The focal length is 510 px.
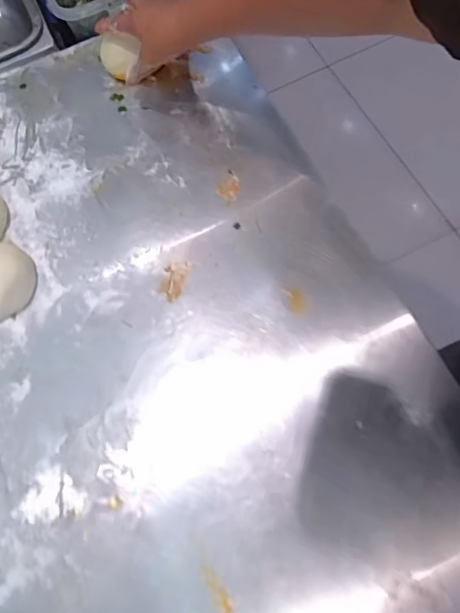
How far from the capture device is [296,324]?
0.51 meters

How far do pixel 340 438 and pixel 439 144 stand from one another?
3.272ft

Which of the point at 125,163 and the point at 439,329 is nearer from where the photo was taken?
the point at 125,163

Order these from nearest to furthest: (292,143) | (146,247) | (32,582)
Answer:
(32,582)
(146,247)
(292,143)

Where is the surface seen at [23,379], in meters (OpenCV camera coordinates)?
(-0.200, 0.066, 0.506)

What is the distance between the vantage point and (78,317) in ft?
1.70

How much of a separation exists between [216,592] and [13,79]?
0.58m

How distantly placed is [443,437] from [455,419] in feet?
0.06

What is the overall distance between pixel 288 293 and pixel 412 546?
0.22 meters

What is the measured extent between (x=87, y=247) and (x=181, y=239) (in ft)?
0.33

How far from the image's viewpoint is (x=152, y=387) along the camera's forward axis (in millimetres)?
505

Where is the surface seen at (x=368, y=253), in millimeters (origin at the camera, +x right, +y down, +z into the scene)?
(343, -146, 1325)

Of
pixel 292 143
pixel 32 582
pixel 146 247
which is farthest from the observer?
pixel 292 143

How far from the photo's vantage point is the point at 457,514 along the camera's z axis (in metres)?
0.48

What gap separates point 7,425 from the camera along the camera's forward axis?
0.50 m

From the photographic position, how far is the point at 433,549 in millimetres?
477

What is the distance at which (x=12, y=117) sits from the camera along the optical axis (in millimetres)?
570

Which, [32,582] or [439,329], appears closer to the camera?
[32,582]

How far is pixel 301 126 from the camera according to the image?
48.81 inches

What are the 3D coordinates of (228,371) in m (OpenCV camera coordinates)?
(-0.003, 0.054, 0.510)

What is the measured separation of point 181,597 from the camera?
467 mm

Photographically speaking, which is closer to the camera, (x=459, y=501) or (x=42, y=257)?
(x=459, y=501)

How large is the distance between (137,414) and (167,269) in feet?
0.45
